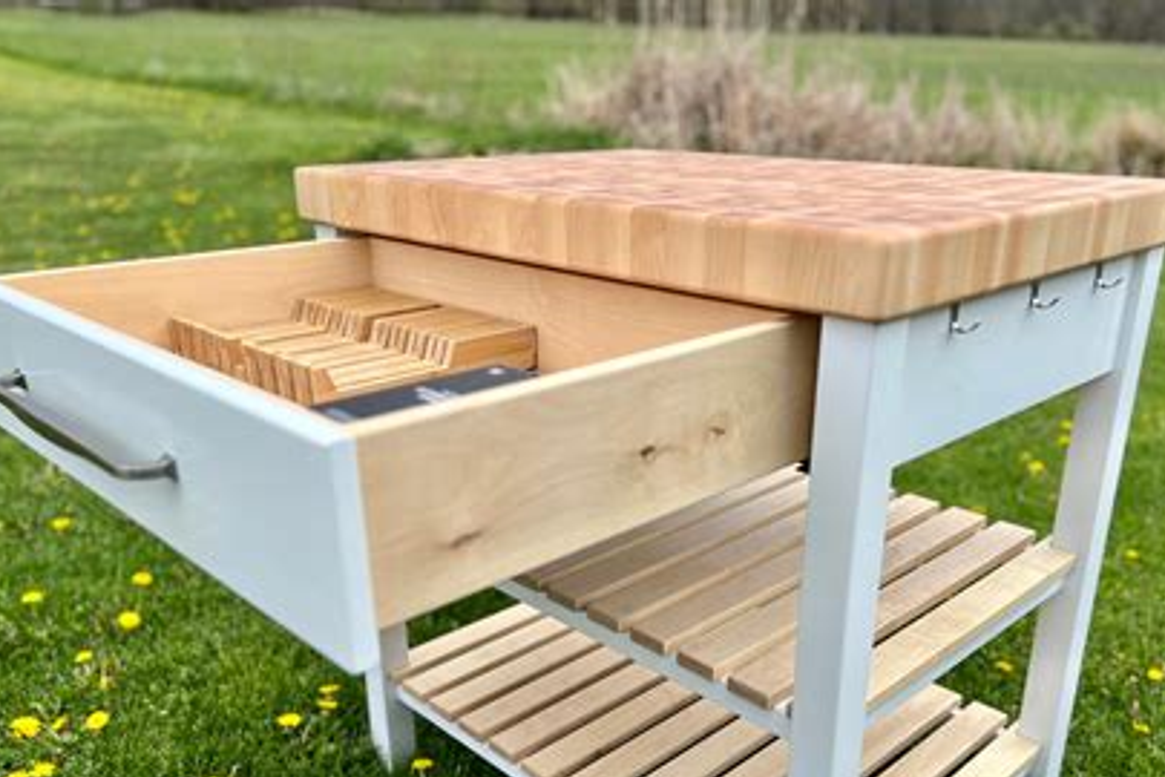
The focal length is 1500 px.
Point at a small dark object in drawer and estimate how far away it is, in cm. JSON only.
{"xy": [421, 392], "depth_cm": 132.5}
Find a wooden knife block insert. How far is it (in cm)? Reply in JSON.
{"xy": [355, 343], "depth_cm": 154.9}
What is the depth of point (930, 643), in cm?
158.9
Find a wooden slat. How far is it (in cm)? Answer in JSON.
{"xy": [734, 588], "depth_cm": 165.5}
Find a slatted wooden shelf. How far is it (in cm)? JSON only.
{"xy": [703, 764], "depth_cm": 185.9}
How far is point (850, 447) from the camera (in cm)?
130.9
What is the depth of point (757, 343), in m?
1.27
